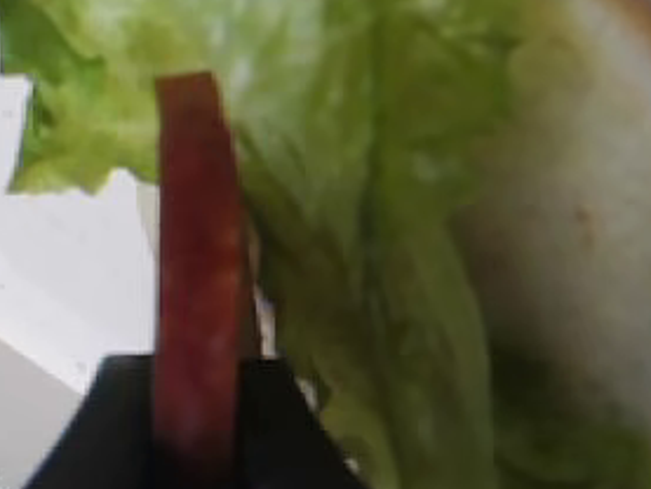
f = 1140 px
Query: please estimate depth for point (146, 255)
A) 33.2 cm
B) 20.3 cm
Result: B
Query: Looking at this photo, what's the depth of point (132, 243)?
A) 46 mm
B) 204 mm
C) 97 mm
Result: B
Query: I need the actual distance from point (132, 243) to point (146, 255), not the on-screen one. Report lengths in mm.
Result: 4 mm
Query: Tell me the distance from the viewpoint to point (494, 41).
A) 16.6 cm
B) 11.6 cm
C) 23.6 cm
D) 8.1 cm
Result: B
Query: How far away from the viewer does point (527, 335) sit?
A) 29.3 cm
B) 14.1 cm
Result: B
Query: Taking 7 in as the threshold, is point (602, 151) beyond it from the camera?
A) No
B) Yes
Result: A
